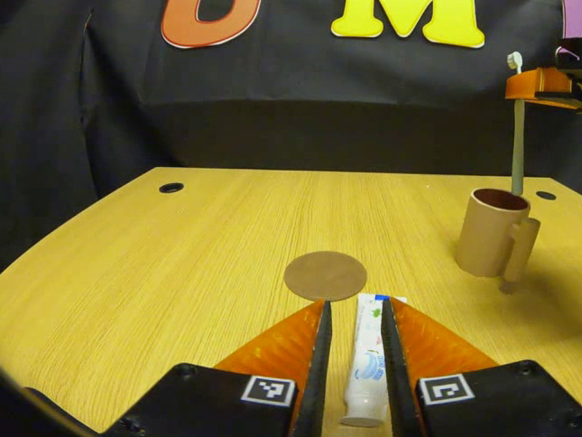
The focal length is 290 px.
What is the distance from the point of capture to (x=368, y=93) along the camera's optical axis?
0.512 m

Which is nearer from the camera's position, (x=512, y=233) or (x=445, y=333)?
(x=445, y=333)

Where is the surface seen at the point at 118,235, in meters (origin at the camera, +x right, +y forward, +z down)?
(-0.266, 0.383, 0.036)

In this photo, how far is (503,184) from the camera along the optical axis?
519 mm

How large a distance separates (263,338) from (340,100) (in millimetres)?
532

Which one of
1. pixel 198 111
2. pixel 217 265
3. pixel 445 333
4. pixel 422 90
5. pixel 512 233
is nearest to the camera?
pixel 445 333

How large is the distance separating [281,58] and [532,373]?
2.048 feet

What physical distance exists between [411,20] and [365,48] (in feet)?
0.417

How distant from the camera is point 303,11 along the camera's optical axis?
45.1 cm

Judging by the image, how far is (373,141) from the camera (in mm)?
563

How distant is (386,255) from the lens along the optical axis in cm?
33.1

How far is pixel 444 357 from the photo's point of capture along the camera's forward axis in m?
0.088

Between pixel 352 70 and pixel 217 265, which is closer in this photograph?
pixel 217 265

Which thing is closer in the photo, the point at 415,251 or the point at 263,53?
the point at 415,251

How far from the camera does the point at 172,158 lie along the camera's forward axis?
64.9 cm

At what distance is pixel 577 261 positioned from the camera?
0.813 ft

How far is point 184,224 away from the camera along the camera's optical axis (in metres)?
0.420

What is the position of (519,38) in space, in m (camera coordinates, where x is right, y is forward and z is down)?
(0.487, 0.367, -0.456)

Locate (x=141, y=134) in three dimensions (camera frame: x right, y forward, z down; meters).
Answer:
(-0.376, 0.609, -0.209)

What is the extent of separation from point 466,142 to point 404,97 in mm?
188

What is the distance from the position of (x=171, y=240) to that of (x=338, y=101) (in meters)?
0.422

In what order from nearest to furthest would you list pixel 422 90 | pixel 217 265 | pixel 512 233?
pixel 512 233 → pixel 217 265 → pixel 422 90

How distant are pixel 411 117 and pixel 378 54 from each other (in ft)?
0.551
